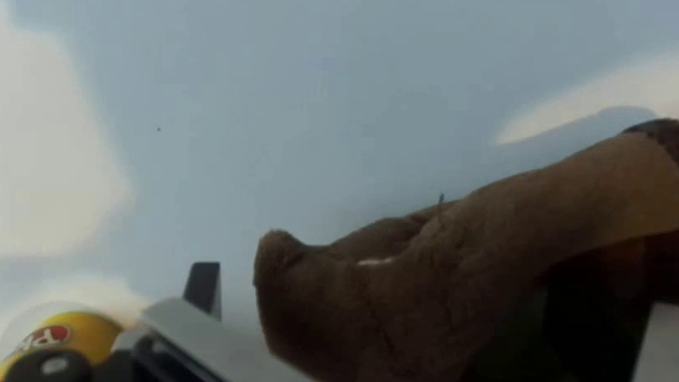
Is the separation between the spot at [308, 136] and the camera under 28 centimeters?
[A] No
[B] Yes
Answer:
B
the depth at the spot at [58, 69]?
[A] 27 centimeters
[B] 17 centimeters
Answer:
B
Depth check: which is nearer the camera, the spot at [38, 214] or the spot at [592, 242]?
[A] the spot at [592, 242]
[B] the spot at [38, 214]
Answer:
A
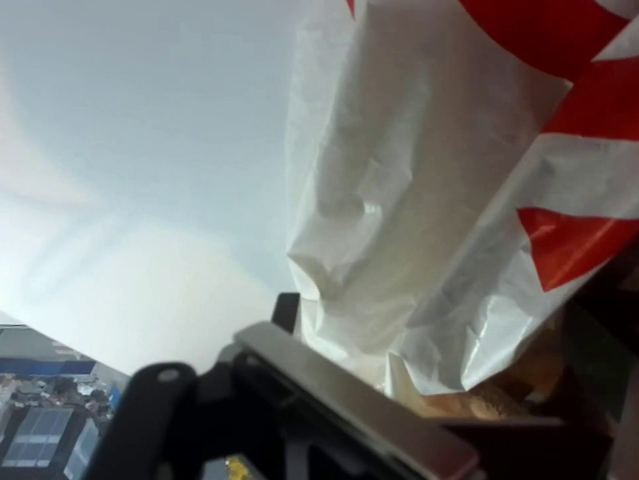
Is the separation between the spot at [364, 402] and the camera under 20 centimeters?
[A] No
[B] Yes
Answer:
B
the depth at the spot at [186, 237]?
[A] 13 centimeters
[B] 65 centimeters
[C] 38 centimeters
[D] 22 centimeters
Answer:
D
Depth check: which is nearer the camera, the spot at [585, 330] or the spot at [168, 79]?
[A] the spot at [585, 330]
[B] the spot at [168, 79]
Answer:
A
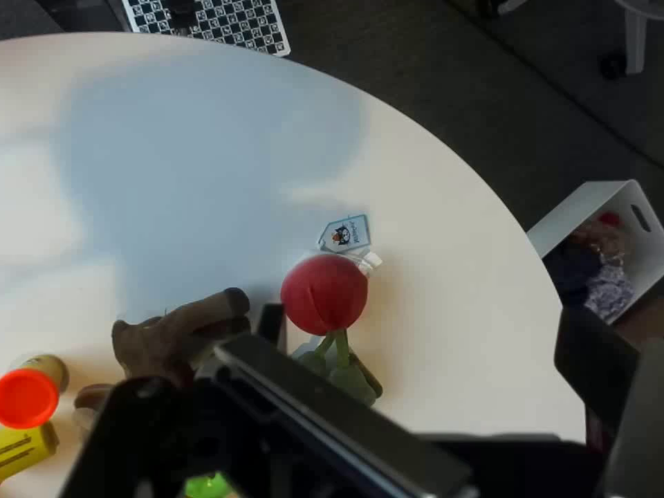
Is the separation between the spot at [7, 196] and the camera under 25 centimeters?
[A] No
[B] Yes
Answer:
A
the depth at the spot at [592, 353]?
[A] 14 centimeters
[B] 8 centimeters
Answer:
A
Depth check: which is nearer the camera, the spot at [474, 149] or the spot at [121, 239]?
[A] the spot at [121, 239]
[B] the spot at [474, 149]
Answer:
A
